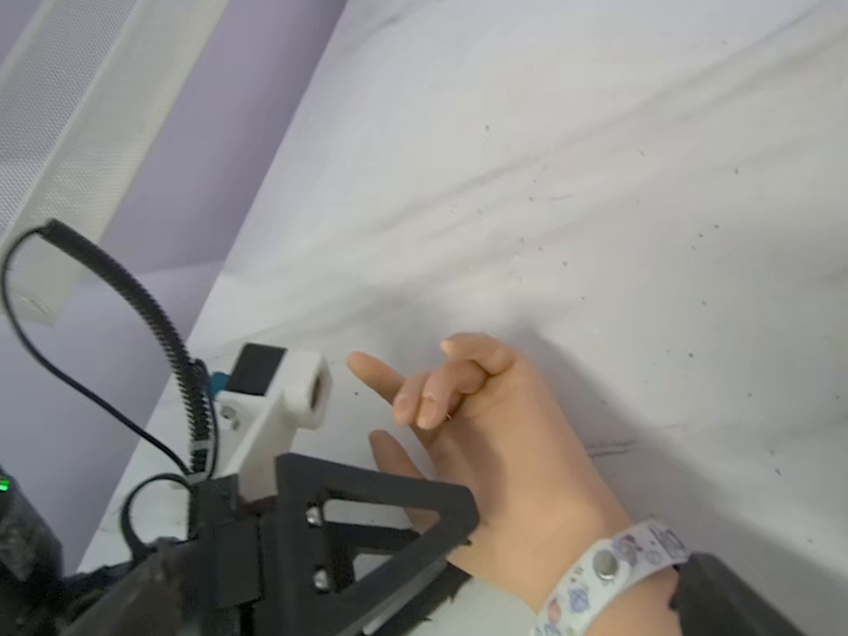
(1) Tell me whether the jaws would still fall short of the white patterned watch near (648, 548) once pushed 0.09 meters along their axis. Return a boolean.
Solution: False
